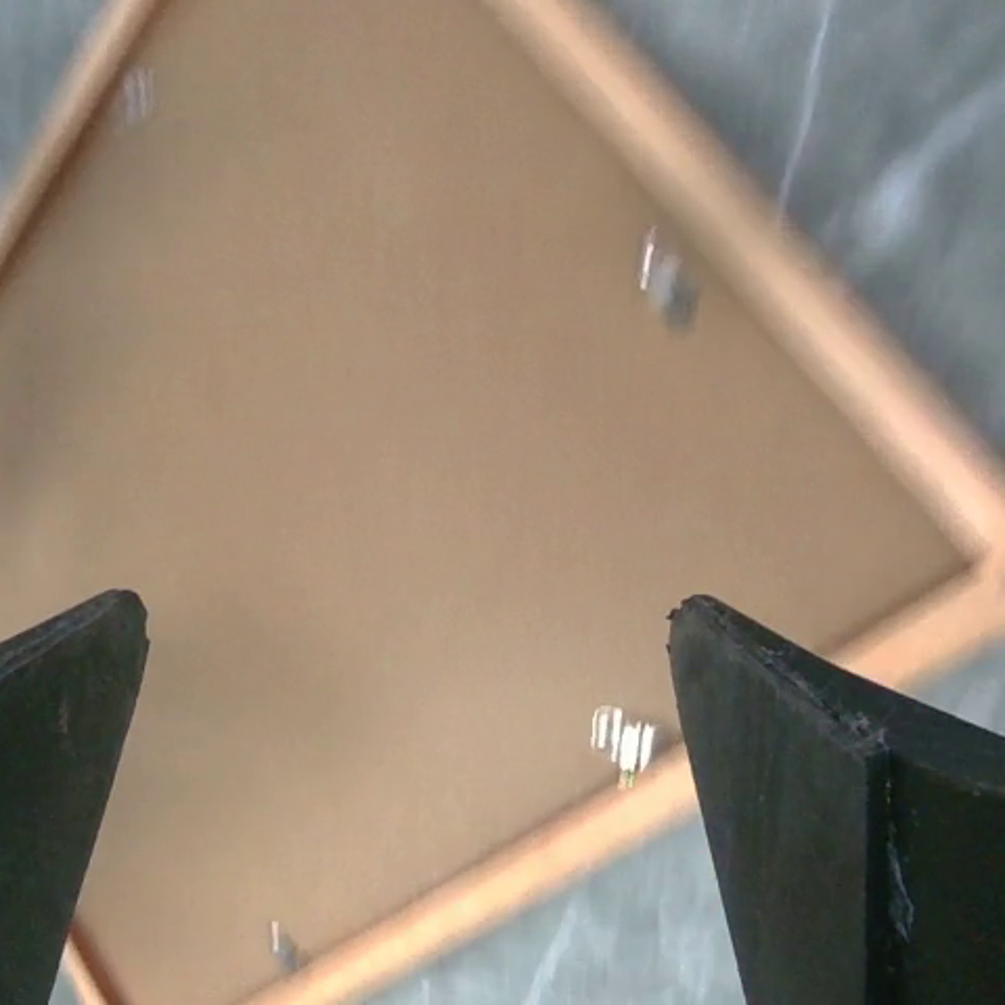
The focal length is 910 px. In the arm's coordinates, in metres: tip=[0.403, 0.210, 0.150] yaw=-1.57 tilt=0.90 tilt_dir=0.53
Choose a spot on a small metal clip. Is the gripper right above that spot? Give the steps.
Small metal clip: at (618, 733)
Spot straight below the gripper: (676, 512)
Offset right in the image ≈ -0.017 m
Offset up in the image ≈ -0.071 m
Image right, in the arm's axes = (cos(yaw), sin(yaw)) = (cos(-1.57), sin(-1.57)) = (0.001, -1.000)
Image up, in the arm's axes = (-sin(yaw), cos(yaw)) = (1.000, 0.001)
Move = offset right · image right + offset up · image up = -0.017 · (0.001, -1.000) + (-0.071) · (1.000, 0.001) = (-0.071, 0.017) m
Target = tip + move = (0.403, 0.210) + (-0.071, 0.017) = (0.332, 0.227) m
Distance to move = √((-0.071)² + 0.017²) = 0.073 m
Lined up (within 0.02 m)? 0.073 ≥ 0.02, so no
